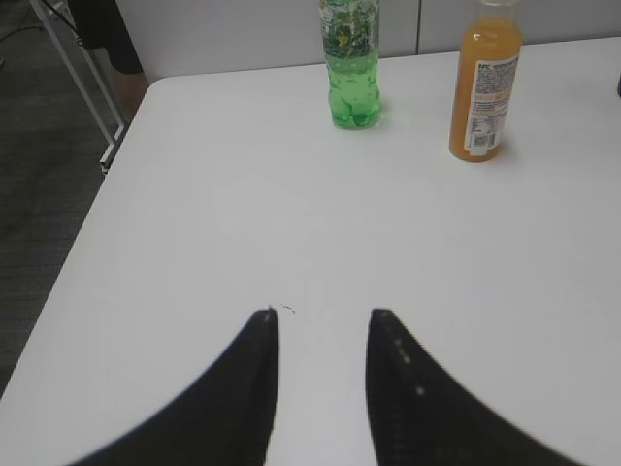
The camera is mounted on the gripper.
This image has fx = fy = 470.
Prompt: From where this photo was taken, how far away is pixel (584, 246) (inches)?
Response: 16.5 in.

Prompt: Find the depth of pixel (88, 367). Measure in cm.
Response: 38.1 cm.

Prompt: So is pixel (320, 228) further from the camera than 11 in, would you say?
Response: Yes.

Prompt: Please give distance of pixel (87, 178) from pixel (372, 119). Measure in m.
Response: 1.257 m.

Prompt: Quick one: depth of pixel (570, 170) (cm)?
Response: 48.6 cm.

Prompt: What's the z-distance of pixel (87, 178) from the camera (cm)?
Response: 153.6 cm.

